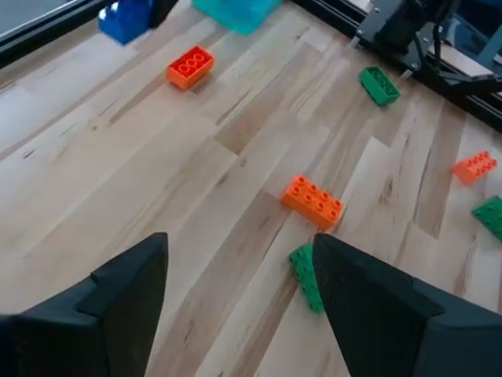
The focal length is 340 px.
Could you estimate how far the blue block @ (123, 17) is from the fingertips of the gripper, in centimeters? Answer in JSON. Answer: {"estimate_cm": 29}
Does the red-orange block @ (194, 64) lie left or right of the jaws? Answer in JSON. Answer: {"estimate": "left"}
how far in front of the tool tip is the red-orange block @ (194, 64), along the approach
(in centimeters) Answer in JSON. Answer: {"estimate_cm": 37}
